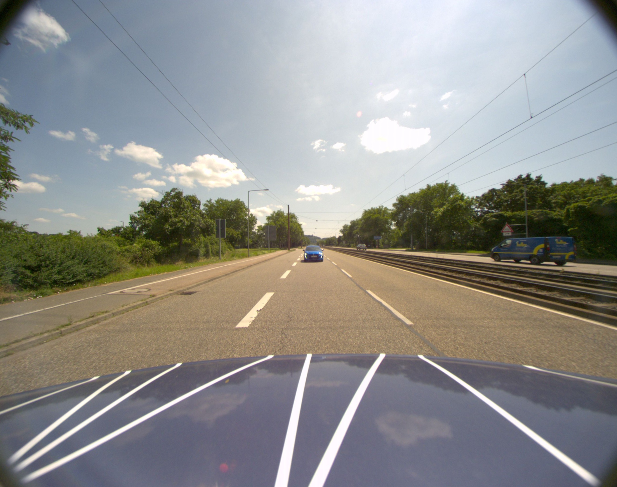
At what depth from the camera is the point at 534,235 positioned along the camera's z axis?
25988 millimetres

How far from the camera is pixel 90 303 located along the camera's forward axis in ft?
20.2

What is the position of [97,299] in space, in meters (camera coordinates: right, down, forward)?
(-6.40, 1.60, 6.54)

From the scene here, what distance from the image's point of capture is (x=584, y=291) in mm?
6769

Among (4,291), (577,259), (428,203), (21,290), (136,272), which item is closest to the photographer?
(4,291)

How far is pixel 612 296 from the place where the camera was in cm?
616

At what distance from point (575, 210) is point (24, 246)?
35015 mm

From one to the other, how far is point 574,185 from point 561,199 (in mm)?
10593

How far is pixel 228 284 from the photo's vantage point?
952 centimetres

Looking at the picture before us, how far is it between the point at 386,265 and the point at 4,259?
1648cm

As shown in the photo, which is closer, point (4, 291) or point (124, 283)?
point (4, 291)

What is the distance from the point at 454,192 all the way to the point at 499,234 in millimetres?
25183

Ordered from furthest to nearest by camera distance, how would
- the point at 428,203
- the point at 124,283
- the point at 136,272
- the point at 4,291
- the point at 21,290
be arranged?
the point at 428,203 > the point at 136,272 > the point at 124,283 > the point at 21,290 > the point at 4,291

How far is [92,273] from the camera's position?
8.06 metres

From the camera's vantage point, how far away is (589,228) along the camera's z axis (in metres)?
19.9

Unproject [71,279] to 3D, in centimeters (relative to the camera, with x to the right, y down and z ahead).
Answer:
(-785, 111, 713)

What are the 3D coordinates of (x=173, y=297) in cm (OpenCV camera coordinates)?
(-454, 172, 721)

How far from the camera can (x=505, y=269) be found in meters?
12.8

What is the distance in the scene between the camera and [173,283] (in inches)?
363

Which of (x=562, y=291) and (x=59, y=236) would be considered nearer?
(x=562, y=291)

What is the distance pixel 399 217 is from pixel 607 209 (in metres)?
45.9

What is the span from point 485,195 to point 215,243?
4670 cm

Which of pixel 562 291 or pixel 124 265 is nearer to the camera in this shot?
pixel 562 291
